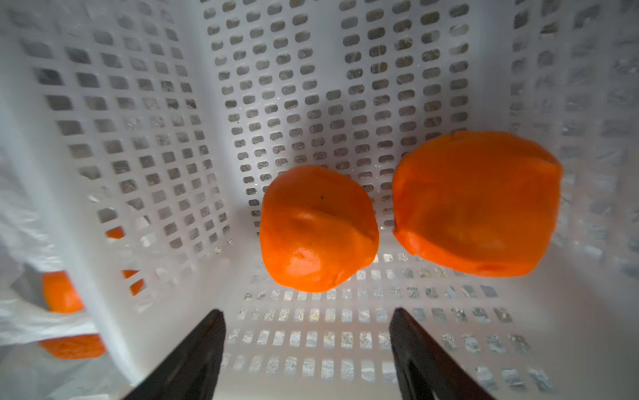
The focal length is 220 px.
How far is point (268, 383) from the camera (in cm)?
12.4
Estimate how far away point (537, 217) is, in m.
0.092
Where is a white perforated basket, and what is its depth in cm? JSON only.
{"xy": [165, 102], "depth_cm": 14.8}
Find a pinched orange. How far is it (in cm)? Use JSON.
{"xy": [318, 224], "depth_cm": 11.5}
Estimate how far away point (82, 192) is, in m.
0.110
